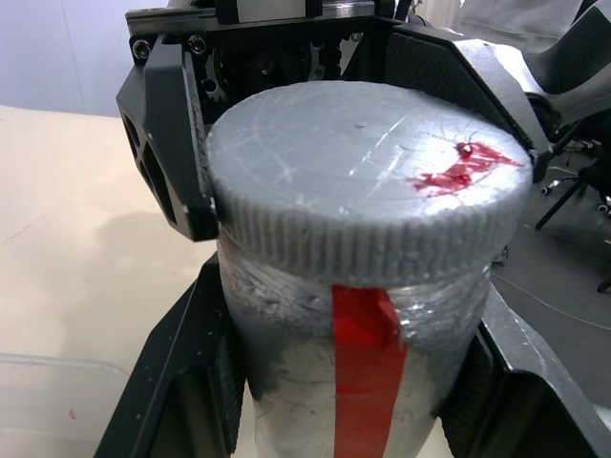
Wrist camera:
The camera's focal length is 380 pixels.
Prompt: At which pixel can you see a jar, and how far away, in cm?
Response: (x=315, y=382), 5.9 centimetres

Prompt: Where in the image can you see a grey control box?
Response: not visible

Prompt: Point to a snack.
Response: no snack in this image

